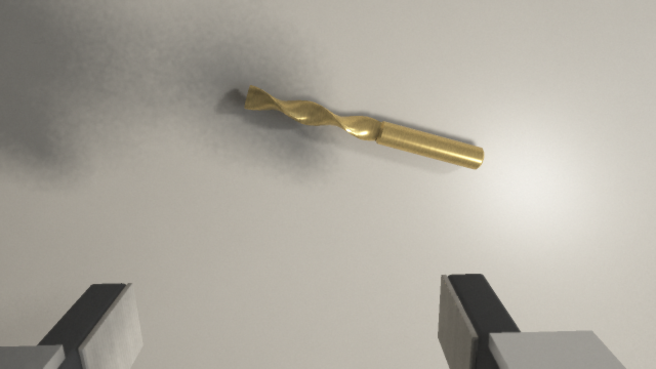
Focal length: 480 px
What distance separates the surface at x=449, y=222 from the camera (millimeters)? 194
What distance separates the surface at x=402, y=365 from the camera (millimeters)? 216
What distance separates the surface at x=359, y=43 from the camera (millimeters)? 172
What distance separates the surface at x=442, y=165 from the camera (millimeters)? 186
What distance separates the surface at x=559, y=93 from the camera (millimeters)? 178
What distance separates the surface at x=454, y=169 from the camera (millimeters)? 187
